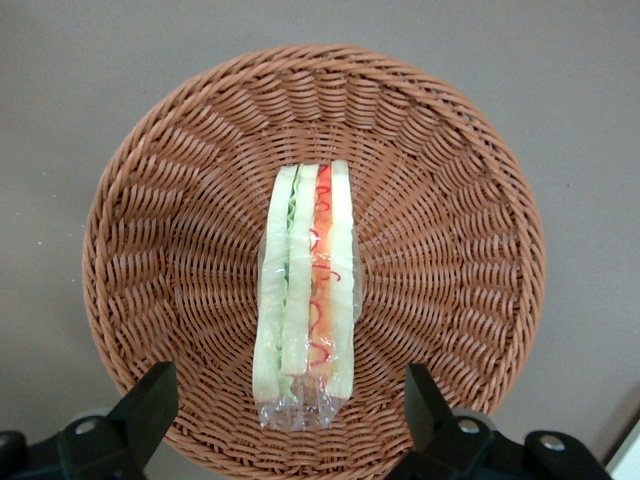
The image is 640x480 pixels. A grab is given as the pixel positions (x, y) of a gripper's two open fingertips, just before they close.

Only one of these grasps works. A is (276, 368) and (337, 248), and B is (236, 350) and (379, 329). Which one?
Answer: B

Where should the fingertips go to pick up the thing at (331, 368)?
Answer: [[237, 316], [375, 304]]

